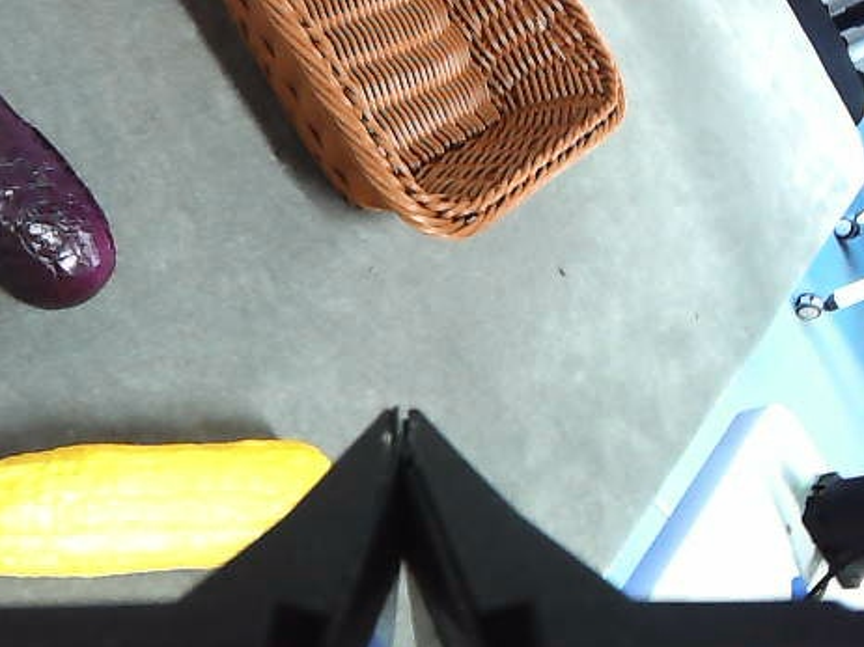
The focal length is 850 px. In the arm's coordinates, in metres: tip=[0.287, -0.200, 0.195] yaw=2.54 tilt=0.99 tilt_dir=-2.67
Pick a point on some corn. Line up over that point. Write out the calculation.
Corn: at (116, 508)
Going straight down, the gripper lands at: (96, 558)
Offset right in the image ≈ 0.003 m
Offset up in the image ≈ 0.014 m
Image right, in the arm's axes = (cos(yaw), sin(yaw)) = (cos(2.54), sin(2.54)) = (-0.824, 0.566)
Image up, in the arm's axes = (-sin(yaw), cos(yaw)) = (-0.566, -0.824)
Move = offset right · image right + offset up · image up = 0.003 · (-0.824, 0.566) + 0.014 · (-0.566, -0.824) = (-0.010, -0.010) m
Target = tip + move = (0.287, -0.200) + (-0.010, -0.010) = (0.277, -0.210) m
Length of the move = √((-0.010)² + (-0.010)²) = 0.014 m
Lined up before the move (within 0.02 m)? 0.014 < 0.02, so yes
